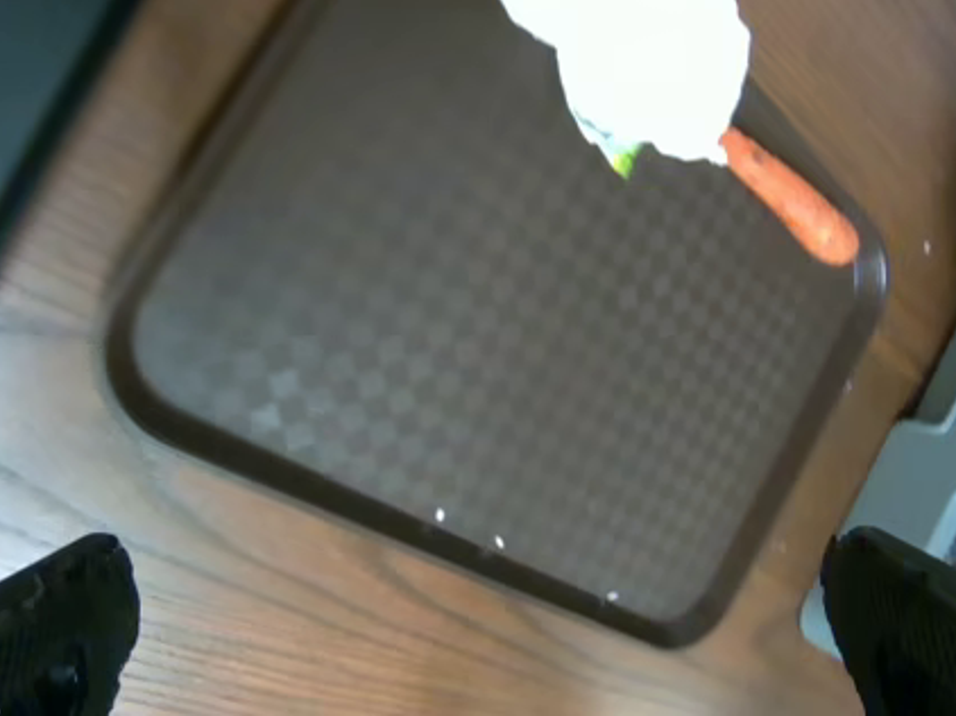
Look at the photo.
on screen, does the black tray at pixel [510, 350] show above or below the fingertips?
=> above
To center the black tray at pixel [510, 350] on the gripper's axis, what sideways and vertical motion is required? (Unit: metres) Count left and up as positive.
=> (-0.018, -0.108)
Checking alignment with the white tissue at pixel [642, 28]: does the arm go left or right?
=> right
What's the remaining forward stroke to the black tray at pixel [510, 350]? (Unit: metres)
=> 0.253
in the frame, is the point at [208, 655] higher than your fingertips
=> no
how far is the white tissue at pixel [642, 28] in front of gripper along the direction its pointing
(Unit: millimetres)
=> 283
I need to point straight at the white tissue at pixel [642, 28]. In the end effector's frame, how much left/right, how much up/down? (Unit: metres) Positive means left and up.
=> (-0.075, 0.041)
